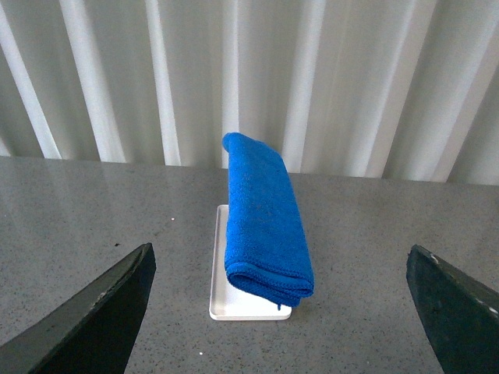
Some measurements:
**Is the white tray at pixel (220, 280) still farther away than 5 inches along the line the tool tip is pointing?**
Yes.

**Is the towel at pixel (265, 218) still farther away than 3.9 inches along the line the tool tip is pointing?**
Yes.

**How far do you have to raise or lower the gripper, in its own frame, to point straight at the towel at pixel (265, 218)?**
You'd move 14 centimeters down.

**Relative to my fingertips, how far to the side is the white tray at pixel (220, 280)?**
Approximately 5 centimeters to the left.

